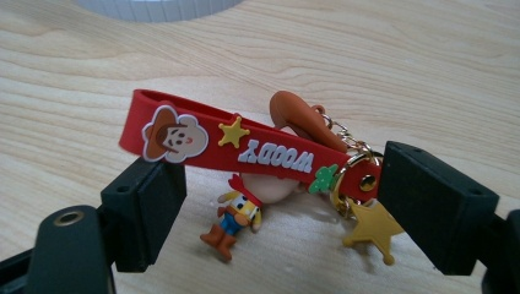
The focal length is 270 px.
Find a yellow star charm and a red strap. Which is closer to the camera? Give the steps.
Yellow star charm: at (378, 227), depth ≈ 11.1 cm
Red strap: at (179, 131), depth ≈ 7.7 cm
Comparison: 7.7 < 11.1
Closer to the camera: red strap
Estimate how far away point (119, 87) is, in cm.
15.1
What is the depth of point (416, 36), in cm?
19.2
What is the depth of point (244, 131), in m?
0.090
